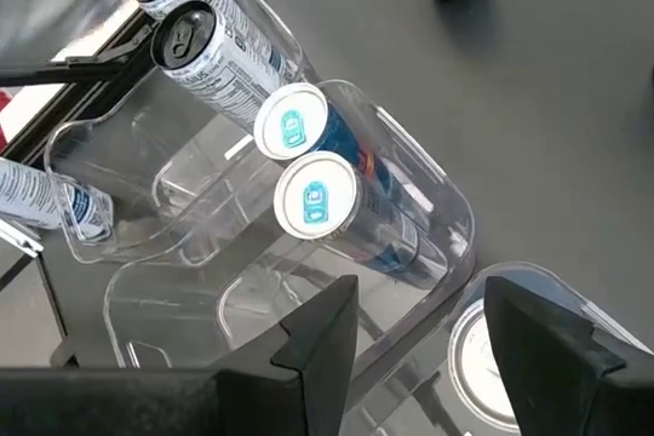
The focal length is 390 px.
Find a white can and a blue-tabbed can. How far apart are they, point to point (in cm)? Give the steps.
White can: at (206, 56), depth: about 25.4 cm
Blue-tabbed can: at (300, 126), depth: about 23.7 cm
Offset in the image plane: about 8.3 cm
Depth offset = 25.4 - 23.7 = 1.7 cm
Straight-line distance = sqrt(offset in the image plane^2 + depth offset^2) = sqrt(8.3^2 + 1.7^2) = 8.5 cm
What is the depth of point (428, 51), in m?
0.39
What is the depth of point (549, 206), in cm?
31.5
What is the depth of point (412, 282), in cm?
33.4
